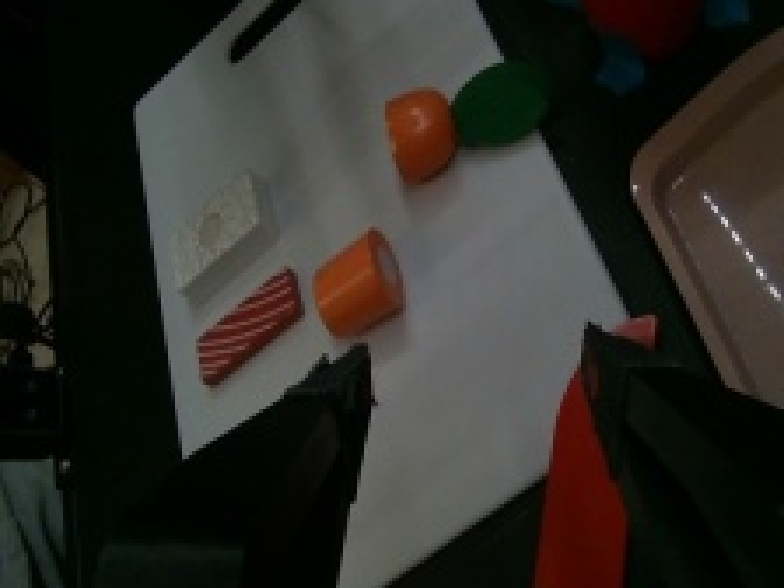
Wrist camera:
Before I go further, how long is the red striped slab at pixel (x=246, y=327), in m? 0.076 m
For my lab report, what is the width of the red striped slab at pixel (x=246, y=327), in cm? 3.1 cm
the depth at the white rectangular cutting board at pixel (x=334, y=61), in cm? 40.7 cm
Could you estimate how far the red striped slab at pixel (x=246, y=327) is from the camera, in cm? 35.6 cm
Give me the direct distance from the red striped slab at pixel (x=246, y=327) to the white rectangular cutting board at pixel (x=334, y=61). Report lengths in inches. 6.3 in
